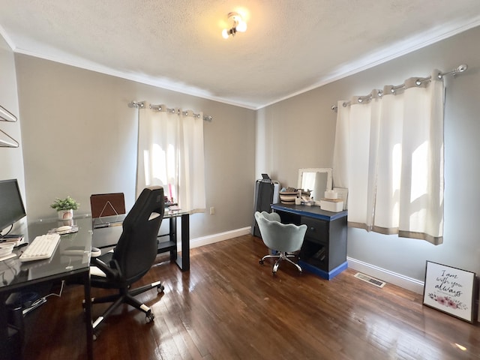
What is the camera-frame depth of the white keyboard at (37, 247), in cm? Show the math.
Edge pixels: (19, 260), (60, 235)
True size across the view ≈ 30.5 cm
Size in pixels = √((60 - 19)² + (260 - 235)²) = 48 px
Focal length ≈ 200 px
Distance = focal length · true size / size in pixels = 200 · 30.5 / 48 = 127.1 cm
